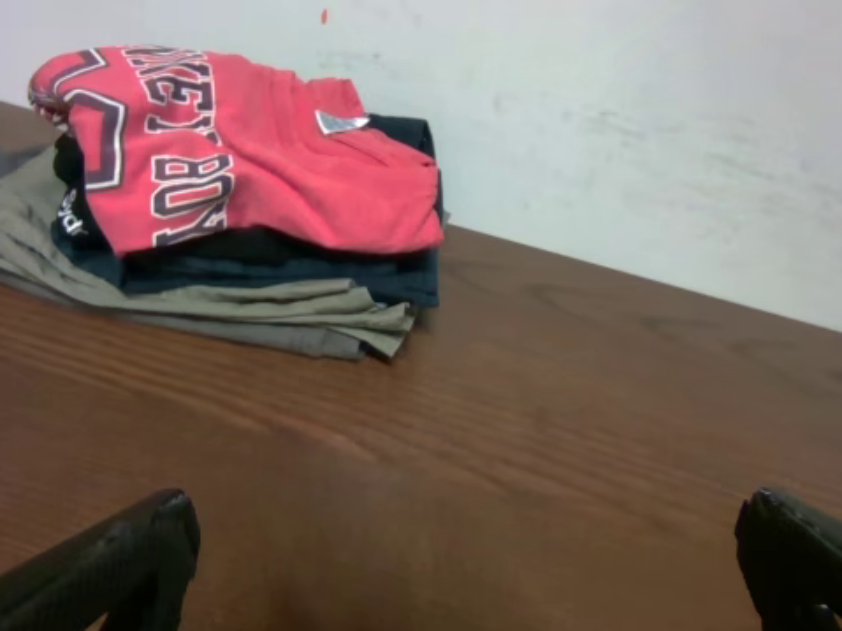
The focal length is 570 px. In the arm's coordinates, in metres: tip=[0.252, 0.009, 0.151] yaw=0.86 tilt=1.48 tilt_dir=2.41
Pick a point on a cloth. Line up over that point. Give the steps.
Cloth: pixel (215, 159)
Going straight down, the gripper lands: below the image
Offset right in the image ≈ -0.145 m
Offset up in the image ≈ 0.277 m
Image right, in the arm's axes = (cos(yaw), sin(yaw)) = (cos(0.86), sin(0.86)) = (0.652, 0.758)
Image up, in the arm's axes = (-sin(yaw), cos(yaw)) = (-0.758, 0.652)
Move = offset right × image right + offset up × image up = -0.145 × (0.652, 0.758) + 0.277 × (-0.758, 0.652) = (-0.305, 0.071) m
New position = tip + move = (0.252, 0.009) + (-0.305, 0.071) = (-0.053, 0.080) m
Length of the move = √((-0.305)² + 0.071²) = 0.313 m
Lined up before moving (within 0.02 m)? 0.313 ≥ 0.02, so no
